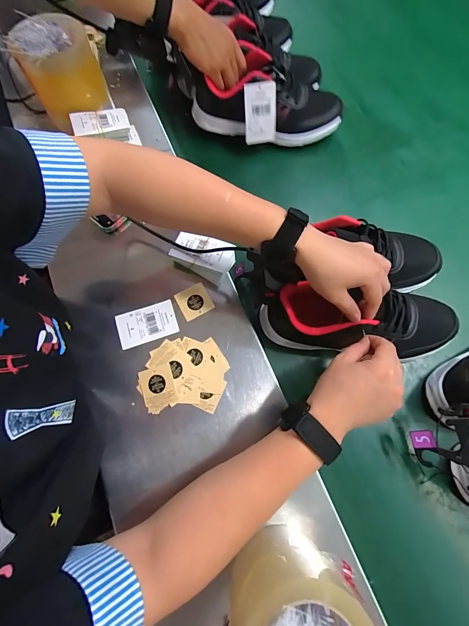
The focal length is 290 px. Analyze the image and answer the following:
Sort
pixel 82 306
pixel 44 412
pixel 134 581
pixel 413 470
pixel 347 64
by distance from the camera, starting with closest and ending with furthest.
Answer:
1. pixel 134 581
2. pixel 44 412
3. pixel 413 470
4. pixel 82 306
5. pixel 347 64

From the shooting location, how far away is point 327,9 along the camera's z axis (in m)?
0.638

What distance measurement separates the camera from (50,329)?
0.905ft

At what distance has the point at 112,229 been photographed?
0.438 metres

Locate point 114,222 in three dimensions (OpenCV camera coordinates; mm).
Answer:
(-179, -135, 434)

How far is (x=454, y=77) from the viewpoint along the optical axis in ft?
1.915

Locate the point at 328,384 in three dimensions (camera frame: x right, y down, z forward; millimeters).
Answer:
(91, 70, 283)

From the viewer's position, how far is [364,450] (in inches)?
14.82

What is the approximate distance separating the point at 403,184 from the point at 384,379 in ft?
1.303

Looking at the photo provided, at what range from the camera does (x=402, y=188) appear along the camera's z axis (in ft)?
1.647

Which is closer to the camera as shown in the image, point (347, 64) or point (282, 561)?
point (282, 561)

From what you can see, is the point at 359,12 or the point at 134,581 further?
the point at 359,12

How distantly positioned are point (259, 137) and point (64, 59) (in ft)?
1.008

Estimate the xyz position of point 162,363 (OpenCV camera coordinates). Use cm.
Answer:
(-9.4, 6.5, 37.8)

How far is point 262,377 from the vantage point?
1.256 ft

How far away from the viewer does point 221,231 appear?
298 mm

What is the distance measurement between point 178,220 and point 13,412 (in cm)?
22.0

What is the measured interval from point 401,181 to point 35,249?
22.06 inches

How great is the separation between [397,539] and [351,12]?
3.170ft

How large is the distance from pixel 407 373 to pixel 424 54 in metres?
0.668

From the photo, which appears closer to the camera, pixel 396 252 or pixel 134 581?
pixel 134 581

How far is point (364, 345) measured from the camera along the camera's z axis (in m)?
0.317

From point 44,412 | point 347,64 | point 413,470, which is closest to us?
point 44,412
